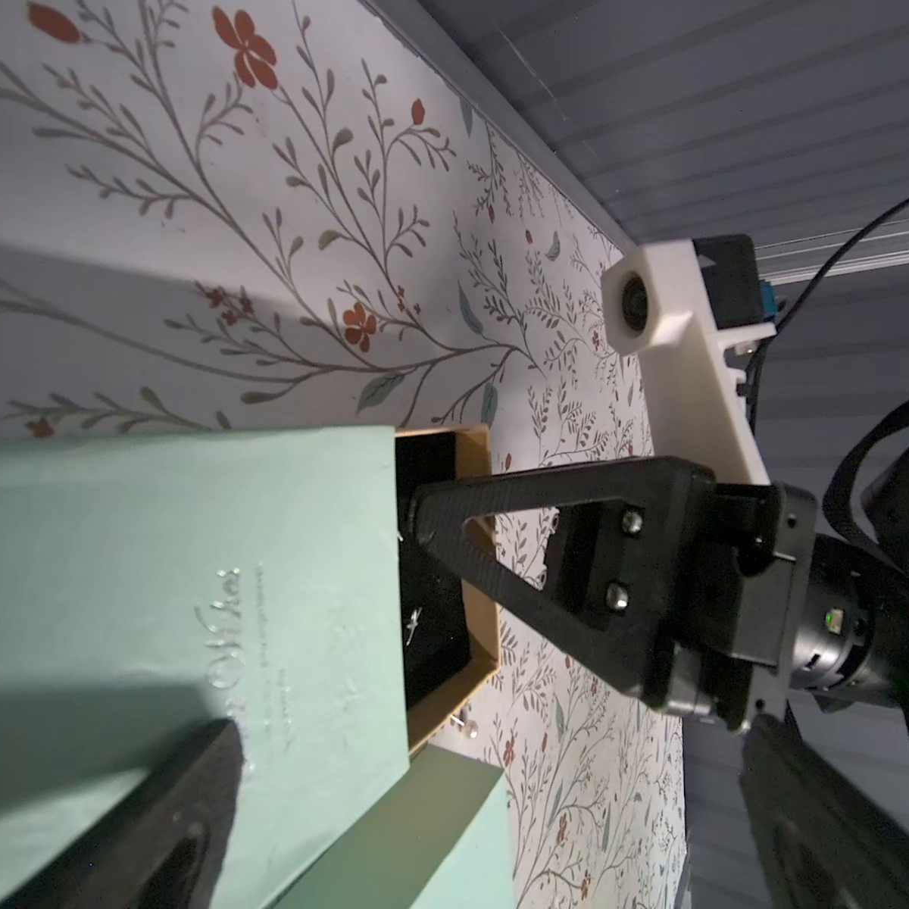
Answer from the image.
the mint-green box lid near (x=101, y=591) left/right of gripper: Left.
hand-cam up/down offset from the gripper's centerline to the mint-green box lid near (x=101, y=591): 3.4 cm up.
